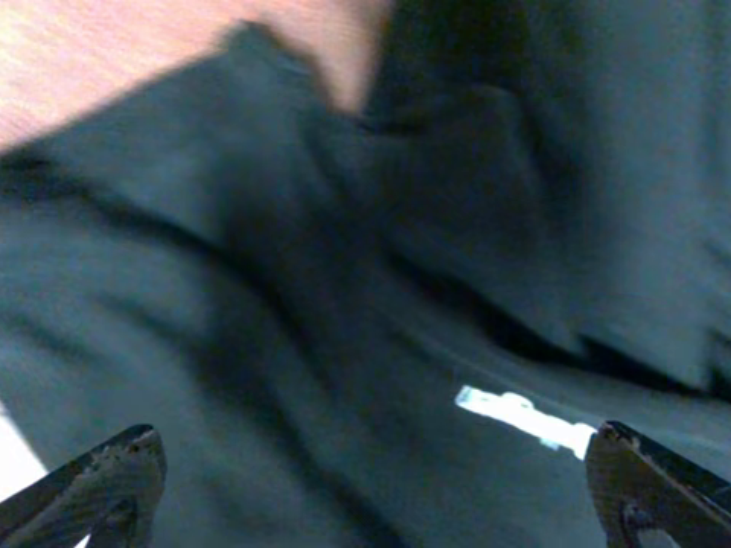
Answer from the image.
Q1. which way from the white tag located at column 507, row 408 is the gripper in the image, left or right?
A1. left

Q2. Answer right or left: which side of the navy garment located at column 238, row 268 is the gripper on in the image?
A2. right

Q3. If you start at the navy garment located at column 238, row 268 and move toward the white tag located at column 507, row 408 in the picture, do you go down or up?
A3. down

